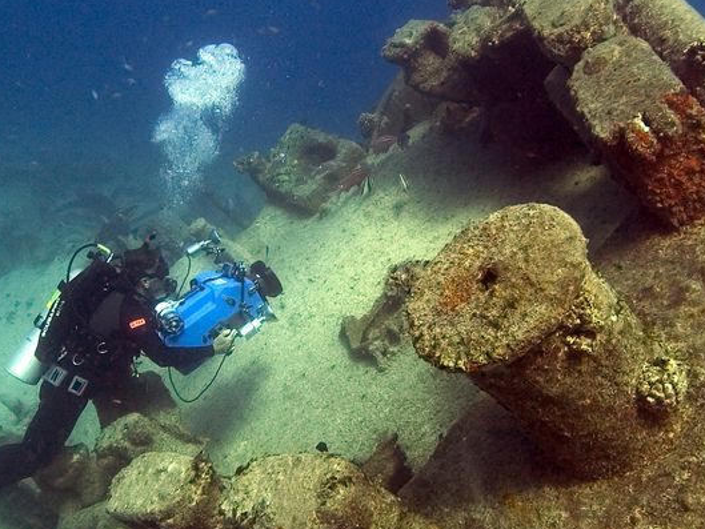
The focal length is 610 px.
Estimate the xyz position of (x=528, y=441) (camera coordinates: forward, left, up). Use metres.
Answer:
(2.95, -0.88, -0.88)

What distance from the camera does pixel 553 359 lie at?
2.20 meters

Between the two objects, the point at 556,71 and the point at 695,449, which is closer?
the point at 695,449

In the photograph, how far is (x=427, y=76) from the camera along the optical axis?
7388 millimetres

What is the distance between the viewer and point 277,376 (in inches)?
258

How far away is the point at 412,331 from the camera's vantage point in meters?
2.17

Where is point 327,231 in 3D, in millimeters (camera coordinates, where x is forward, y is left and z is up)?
(8767, 330, 474)

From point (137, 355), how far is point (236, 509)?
3659 mm

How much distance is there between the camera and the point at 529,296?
6.82 feet

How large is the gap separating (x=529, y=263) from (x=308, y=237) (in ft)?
23.5

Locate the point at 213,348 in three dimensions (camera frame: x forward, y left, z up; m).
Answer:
(6.05, 1.31, -0.81)

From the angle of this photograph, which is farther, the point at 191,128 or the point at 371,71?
the point at 371,71

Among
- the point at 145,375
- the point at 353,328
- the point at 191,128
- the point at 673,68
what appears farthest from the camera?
the point at 191,128

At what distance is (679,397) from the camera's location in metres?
2.43

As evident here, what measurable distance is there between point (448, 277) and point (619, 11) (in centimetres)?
377

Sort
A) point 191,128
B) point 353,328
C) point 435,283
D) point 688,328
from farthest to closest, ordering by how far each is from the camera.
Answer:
point 191,128 → point 353,328 → point 688,328 → point 435,283

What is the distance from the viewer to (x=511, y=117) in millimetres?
6101

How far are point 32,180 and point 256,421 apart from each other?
2589 centimetres

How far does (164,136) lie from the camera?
51.7m

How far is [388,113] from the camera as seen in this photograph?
11.5m

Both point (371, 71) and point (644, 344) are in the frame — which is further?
point (371, 71)

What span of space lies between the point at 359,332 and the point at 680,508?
12.2ft

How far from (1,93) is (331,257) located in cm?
8411
